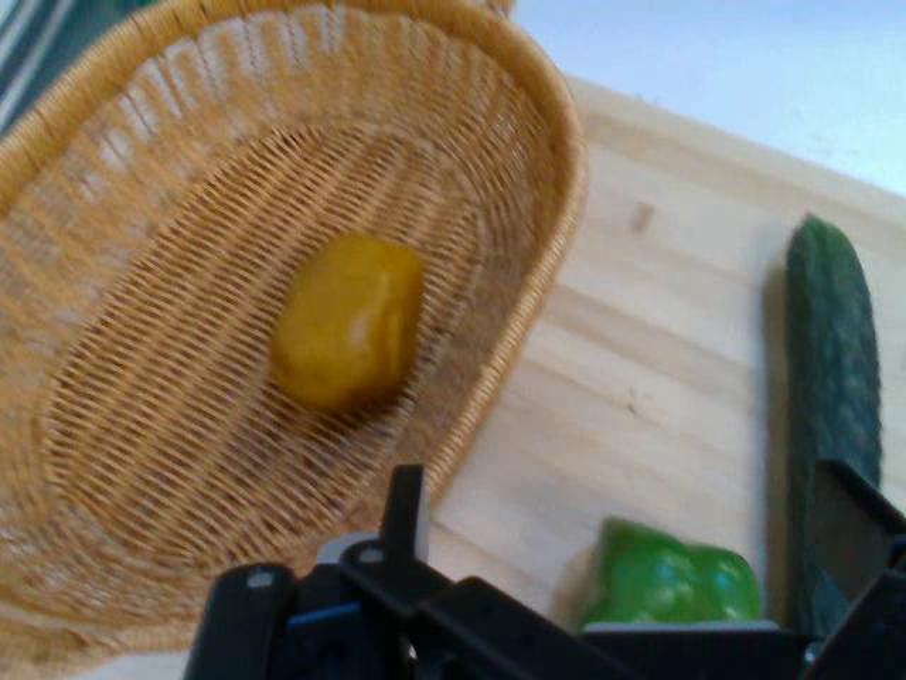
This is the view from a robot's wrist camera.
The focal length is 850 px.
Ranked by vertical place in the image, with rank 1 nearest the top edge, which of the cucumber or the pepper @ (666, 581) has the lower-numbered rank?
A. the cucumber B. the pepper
A
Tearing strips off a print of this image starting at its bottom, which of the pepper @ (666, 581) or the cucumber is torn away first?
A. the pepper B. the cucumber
A
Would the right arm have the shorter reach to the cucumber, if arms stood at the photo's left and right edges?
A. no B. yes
B
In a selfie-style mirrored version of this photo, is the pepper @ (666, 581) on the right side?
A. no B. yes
A
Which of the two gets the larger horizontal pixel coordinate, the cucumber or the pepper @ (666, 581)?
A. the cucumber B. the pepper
A
